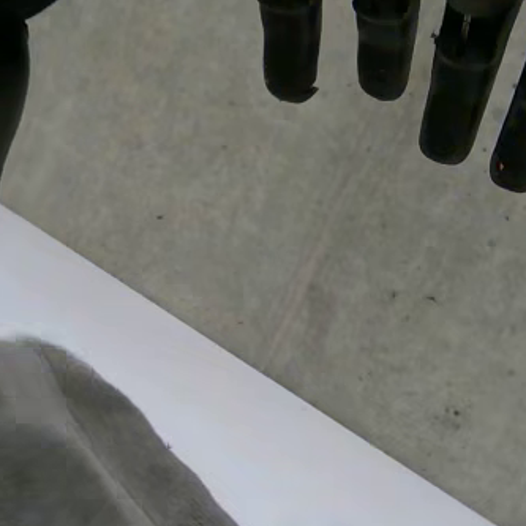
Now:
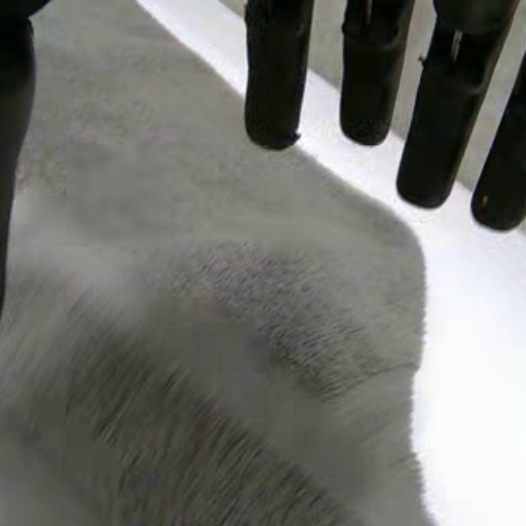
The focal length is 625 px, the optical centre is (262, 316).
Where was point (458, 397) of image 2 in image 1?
out of view
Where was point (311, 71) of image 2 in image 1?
[232, 355]
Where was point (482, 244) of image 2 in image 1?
out of view
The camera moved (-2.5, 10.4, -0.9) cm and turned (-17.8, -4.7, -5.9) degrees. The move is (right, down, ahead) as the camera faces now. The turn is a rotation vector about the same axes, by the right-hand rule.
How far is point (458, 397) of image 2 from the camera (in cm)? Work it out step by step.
Same point in image 1: out of view, so can't triangulate
Estimated depth ≈ 36.4 cm
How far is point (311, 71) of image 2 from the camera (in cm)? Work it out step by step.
Same point in image 1: (232, 355)
Lens distortion: small
Without the rotation = (232, 355) rotated by (17.8, 4.7, 5.9) degrees = (290, 157)
Shift in y = 157 − 71 = 86 px
Pixels from centre = 157 − 316 = -159 px
Depth = (focal length × move down − pixels from centre × move ahead) ÷ shift = (625 × 10.4 − (-159) × (-0.9)) ÷ 86 = (6500 − 143.1) ÷ 86 = 6356.9 ÷ 86 = 73.9 cm
